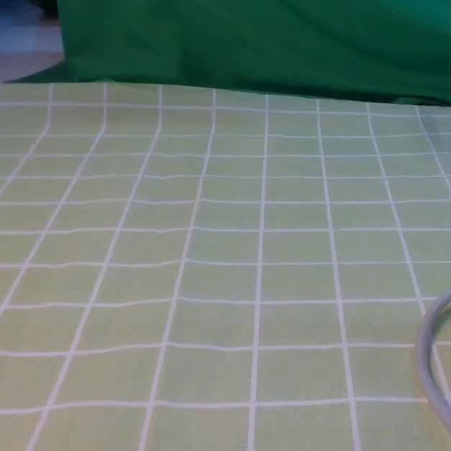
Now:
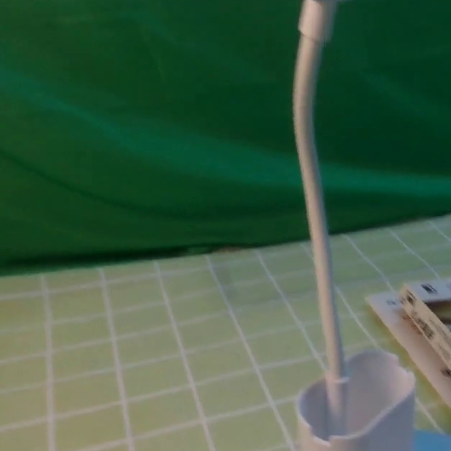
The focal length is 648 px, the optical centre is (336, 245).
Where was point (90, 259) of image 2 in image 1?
[307, 91]
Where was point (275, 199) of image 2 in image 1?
out of view
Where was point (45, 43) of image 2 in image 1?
out of view
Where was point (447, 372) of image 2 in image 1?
out of view
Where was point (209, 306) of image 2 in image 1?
[413, 146]
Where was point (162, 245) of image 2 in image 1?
[376, 88]
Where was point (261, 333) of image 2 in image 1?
out of view
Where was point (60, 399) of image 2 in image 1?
[272, 190]
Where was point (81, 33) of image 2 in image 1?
out of view
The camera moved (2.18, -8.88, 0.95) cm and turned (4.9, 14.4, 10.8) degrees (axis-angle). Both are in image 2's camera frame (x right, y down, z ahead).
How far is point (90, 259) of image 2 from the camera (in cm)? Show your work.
Match in image 1: (307, 91)
Lens distortion: small
Corrected for the turn = (307, 91) rotated by (-4.9, -14.4, -10.8) degrees = (116, 166)
Disparity in y = 166 − 259 = -93 px
Pixels from centre = 166 − 245 = -79 px
Depth = (focal length × move down − pixels from centre × move ahead) ÷ disparity = (648 × (-8.88) − (-79) × 0.95) ÷ (-93) = (-5754.24 − (-75.05)) ÷ (-93) = -5679.19 ÷ (-93) = 61.1 cm
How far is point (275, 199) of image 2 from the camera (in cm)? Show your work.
Match in image 1: out of view, so can't triangulate
Depth by eye ≈ 62.6 cm
